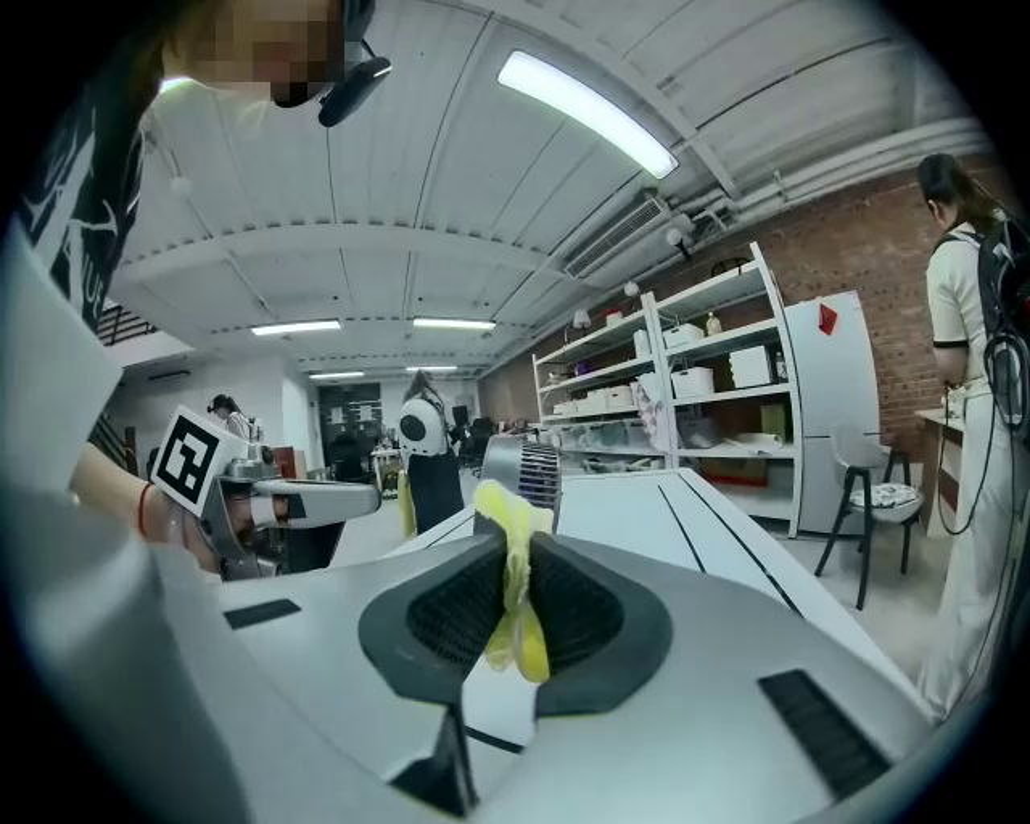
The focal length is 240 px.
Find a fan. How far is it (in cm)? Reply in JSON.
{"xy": [523, 472], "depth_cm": 23.8}
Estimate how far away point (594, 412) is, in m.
2.646
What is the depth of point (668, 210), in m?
1.576
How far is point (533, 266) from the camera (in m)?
2.503
